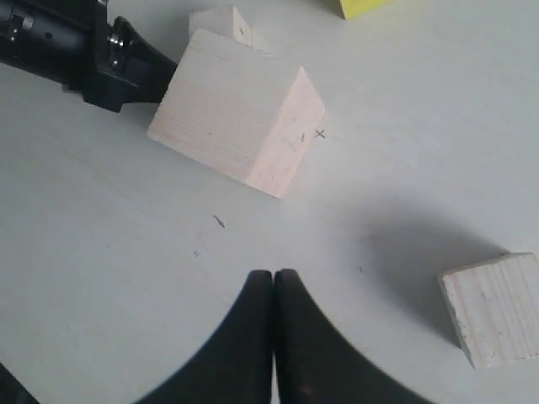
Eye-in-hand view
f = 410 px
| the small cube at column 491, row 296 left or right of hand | right |
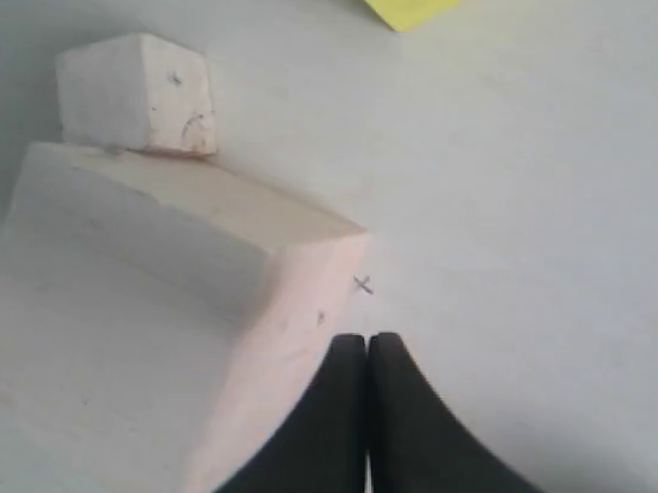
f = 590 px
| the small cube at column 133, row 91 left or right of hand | left |
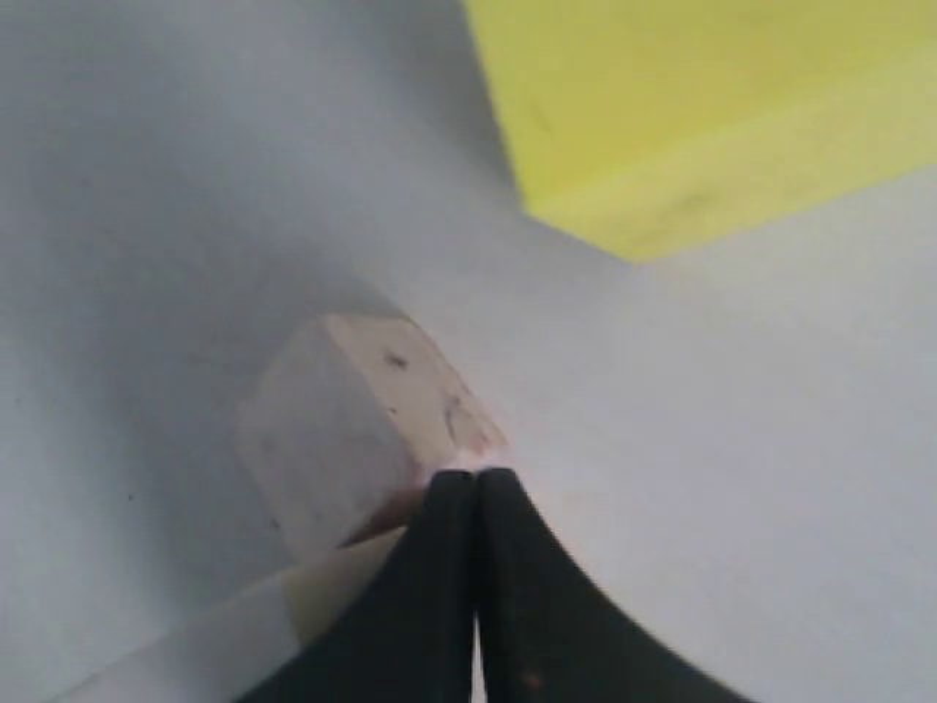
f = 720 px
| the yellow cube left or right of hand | right |
